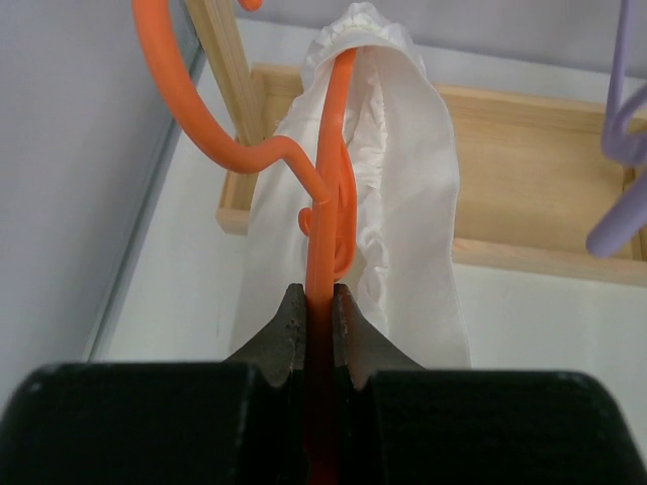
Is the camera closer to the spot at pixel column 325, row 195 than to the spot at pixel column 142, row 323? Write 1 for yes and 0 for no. 1
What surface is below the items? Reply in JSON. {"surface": "plain white"}
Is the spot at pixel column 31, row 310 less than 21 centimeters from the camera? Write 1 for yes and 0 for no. 0
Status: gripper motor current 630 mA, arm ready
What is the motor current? 630 mA
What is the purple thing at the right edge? It looks like part of a purple clothes hanger.
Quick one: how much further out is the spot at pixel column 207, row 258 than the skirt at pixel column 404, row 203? Approx. 31.8 centimeters.
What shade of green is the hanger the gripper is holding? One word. Orange
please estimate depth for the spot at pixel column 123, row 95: Approx. 51.6 centimeters.
